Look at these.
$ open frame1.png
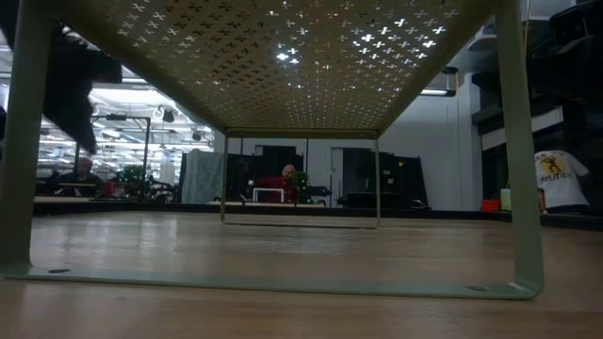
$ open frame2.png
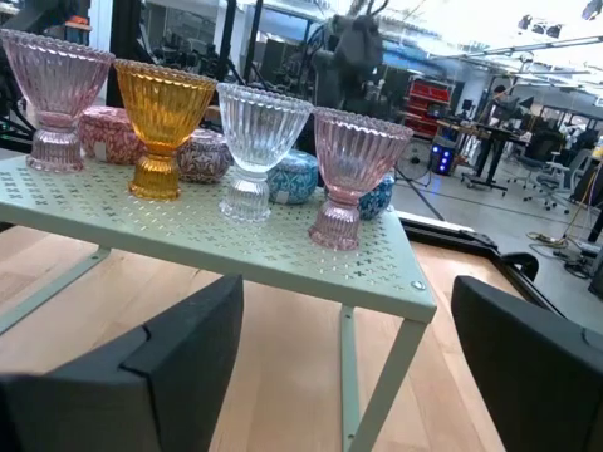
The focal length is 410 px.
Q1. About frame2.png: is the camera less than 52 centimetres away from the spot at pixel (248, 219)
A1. yep

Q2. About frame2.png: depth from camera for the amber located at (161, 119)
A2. 27.1 centimetres

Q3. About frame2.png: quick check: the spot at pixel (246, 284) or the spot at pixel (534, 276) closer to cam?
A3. the spot at pixel (246, 284)

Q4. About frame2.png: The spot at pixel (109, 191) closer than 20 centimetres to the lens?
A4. nope

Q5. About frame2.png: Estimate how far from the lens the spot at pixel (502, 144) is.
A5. 423.5 centimetres

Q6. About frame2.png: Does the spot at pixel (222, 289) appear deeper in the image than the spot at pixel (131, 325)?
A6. nope

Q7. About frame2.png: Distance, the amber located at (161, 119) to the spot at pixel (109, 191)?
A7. 6.5 centimetres

